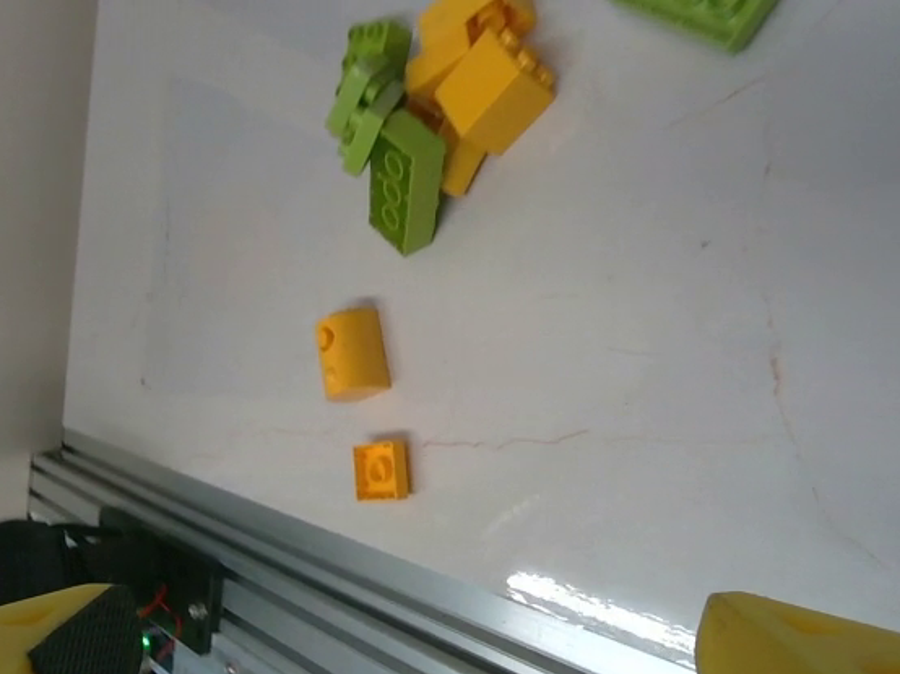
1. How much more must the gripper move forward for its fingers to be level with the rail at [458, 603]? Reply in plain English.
6.9 inches in the pointing direction.
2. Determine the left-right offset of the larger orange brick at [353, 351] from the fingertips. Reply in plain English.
For the larger orange brick at [353, 351]: 1.3 inches to the left.
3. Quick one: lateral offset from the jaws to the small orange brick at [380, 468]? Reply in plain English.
For the small orange brick at [380, 468]: 0.7 inches to the left.
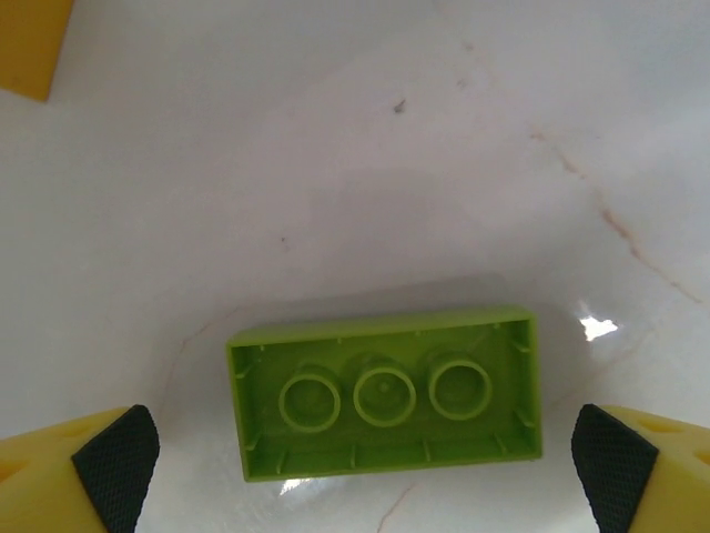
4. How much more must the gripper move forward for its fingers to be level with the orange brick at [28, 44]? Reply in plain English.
1.2 inches in the pointing direction.
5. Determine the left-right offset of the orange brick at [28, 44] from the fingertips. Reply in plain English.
For the orange brick at [28, 44]: 2.7 inches to the left.
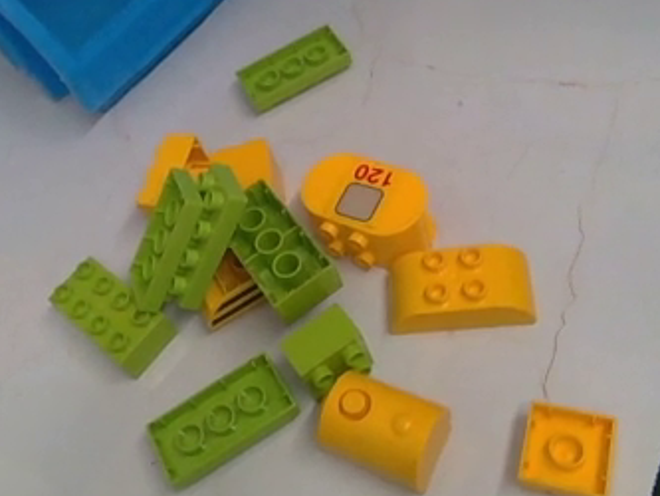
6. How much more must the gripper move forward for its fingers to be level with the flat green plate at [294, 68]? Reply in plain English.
15.1 inches in the pointing direction.
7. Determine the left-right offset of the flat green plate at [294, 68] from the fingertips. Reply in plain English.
For the flat green plate at [294, 68]: 0.7 inches to the right.
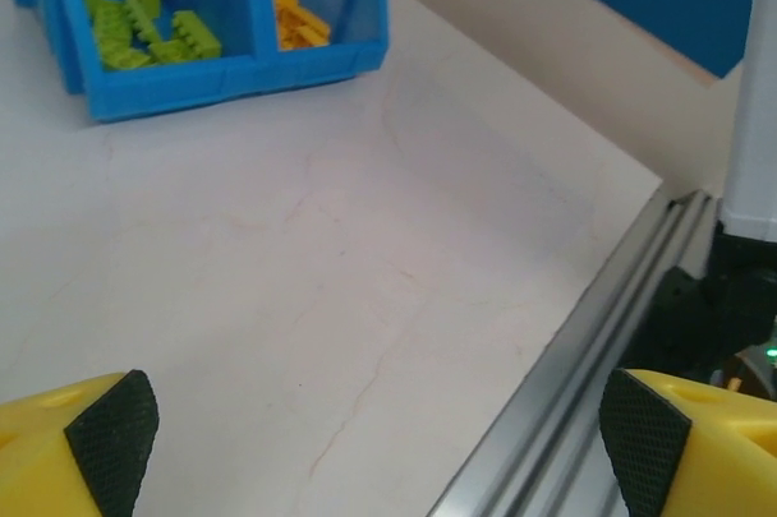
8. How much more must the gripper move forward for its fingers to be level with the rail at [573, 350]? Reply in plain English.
10.3 inches in the pointing direction.
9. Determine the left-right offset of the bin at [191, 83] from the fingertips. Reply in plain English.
For the bin at [191, 83]: 6.0 inches to the left.
